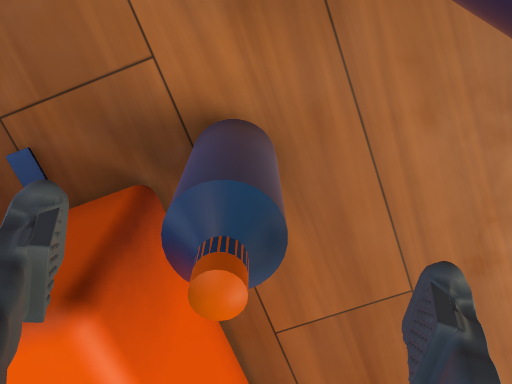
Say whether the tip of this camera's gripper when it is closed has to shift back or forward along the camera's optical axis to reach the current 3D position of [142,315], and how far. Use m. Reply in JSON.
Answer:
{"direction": "forward", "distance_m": 0.041}

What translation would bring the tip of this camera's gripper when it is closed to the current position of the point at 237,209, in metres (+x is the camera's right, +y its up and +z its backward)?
(-0.003, 0.018, -0.008)

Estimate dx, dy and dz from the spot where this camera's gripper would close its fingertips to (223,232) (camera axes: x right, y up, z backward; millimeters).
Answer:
(-8, 10, -3)

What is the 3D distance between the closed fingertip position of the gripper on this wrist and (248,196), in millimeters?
26

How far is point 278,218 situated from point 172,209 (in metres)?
0.04

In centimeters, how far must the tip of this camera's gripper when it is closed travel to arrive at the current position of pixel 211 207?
2.4

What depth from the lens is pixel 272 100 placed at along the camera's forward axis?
28.2 cm

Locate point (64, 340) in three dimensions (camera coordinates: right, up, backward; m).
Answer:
(-0.069, -0.053, -0.173)

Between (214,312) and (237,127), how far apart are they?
13.3cm

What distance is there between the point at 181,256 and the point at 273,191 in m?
0.05

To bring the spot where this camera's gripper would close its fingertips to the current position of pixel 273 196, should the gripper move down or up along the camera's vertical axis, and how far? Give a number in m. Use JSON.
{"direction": "up", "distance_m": 0.023}

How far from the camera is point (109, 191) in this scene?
11.89 inches

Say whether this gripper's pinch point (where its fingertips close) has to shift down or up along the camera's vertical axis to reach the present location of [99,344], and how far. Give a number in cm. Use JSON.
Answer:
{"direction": "down", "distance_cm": 3.2}

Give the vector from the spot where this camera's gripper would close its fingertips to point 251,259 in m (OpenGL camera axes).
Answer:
(0.003, -0.001, -0.008)

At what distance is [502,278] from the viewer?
1.072 ft

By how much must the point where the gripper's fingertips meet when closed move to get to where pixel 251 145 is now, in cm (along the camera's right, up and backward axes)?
(0.2, 4.8, -6.7)

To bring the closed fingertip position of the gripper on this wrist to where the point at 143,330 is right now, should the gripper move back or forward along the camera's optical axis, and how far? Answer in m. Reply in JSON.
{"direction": "forward", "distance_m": 0.037}

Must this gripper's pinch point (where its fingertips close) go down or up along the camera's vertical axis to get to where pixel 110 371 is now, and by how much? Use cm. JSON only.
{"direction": "down", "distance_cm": 4.4}

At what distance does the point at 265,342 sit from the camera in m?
0.34

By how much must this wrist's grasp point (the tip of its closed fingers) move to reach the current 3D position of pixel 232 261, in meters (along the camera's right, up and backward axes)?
(-0.003, 0.001, 0.012)
